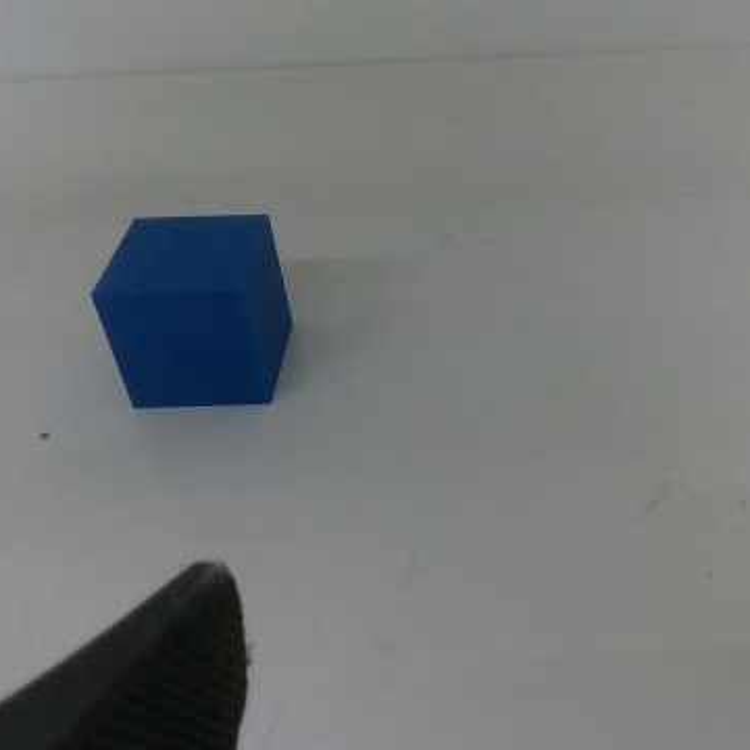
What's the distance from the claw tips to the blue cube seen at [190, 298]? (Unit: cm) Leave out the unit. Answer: 23.0
